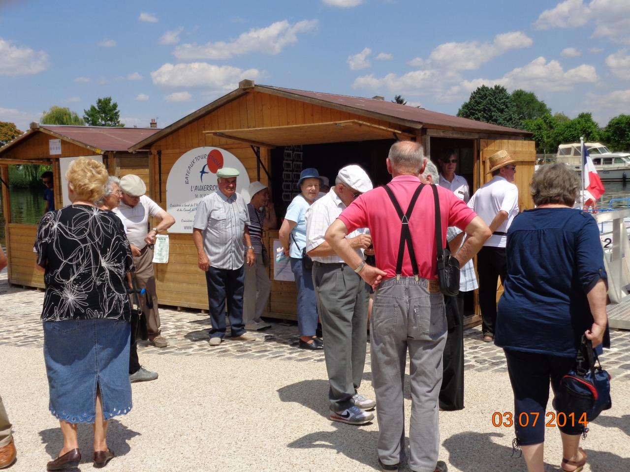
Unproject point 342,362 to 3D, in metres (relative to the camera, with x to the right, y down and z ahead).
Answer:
(0.20, 0.91, 4.45)

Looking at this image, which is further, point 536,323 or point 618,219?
point 618,219

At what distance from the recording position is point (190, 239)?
8.66 m

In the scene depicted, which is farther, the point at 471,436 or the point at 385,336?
the point at 471,436

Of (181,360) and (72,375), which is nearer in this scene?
(72,375)

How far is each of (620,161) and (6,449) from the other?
67.7m

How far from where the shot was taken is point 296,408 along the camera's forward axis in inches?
189

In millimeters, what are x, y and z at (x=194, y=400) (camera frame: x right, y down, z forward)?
(-974, 1337, 5027)

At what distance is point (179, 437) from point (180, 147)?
519 cm

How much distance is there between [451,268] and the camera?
327cm

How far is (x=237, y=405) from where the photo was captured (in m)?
4.87

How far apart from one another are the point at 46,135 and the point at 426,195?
371 inches

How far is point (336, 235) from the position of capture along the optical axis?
340 cm

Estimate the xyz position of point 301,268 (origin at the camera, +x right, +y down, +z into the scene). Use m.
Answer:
(-0.15, 0.36, 6.94)

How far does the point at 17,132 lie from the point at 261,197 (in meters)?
80.2

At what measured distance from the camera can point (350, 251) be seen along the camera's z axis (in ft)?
11.3

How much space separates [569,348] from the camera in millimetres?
3082

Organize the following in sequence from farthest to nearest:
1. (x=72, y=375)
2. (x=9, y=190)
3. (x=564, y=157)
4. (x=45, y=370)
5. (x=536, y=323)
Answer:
(x=564, y=157) → (x=9, y=190) → (x=45, y=370) → (x=72, y=375) → (x=536, y=323)

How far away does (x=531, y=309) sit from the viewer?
10.4 feet

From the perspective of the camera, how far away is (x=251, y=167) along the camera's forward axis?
8102 millimetres

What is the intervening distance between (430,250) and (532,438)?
1099 millimetres

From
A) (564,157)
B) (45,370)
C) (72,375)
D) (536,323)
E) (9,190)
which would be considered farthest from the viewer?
(564,157)

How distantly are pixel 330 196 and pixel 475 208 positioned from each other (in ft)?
8.70
